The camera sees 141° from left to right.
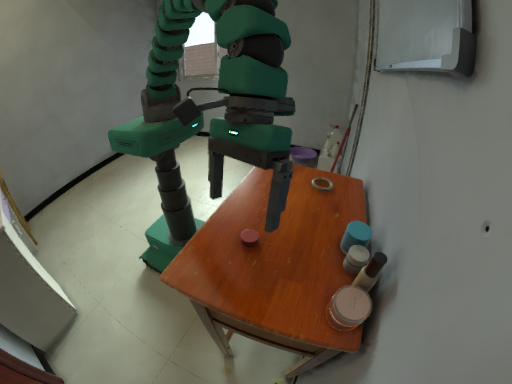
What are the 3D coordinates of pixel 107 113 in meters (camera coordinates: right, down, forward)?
(-2.070, -1.094, 2.242)

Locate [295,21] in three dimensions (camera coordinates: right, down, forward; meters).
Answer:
(0.464, -2.001, 1.837)

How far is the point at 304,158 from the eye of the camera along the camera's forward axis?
7.712ft

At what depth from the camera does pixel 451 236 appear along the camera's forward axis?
147 millimetres

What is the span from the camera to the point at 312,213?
534 millimetres

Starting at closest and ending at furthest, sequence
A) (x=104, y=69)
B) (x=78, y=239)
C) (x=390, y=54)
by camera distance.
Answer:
(x=390, y=54), (x=78, y=239), (x=104, y=69)

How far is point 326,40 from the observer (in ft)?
6.064

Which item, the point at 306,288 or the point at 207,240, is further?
the point at 207,240

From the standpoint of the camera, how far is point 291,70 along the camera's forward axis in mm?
2210

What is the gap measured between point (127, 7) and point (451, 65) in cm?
363.6

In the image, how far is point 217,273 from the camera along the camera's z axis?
0.380 metres

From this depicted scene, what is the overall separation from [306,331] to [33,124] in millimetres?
2909

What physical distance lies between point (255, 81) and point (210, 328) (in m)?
0.628

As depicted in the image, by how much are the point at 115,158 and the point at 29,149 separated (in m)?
1.370

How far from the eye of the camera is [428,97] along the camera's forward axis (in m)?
0.235

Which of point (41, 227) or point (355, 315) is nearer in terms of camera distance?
point (355, 315)

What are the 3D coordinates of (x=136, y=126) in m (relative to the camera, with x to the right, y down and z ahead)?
(-0.460, -0.252, 0.683)

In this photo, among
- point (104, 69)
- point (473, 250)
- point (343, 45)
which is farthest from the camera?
point (104, 69)

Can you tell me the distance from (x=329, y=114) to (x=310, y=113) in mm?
241

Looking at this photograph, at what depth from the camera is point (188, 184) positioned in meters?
2.040

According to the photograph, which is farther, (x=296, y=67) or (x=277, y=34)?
(x=296, y=67)

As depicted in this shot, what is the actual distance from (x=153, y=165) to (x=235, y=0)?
255.9 cm

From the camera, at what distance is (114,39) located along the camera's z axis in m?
1.845
